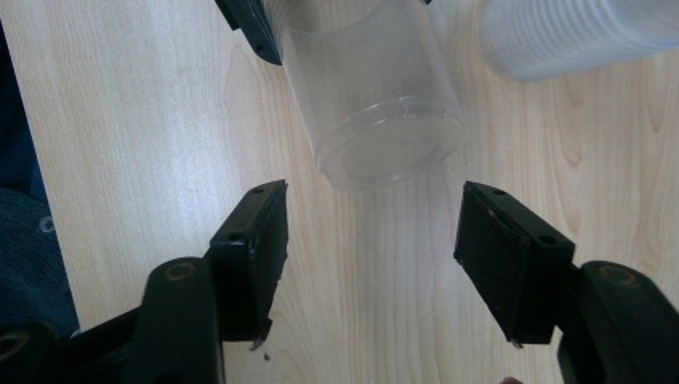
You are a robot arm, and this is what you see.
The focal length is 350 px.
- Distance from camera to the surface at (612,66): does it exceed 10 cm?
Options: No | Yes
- Yes
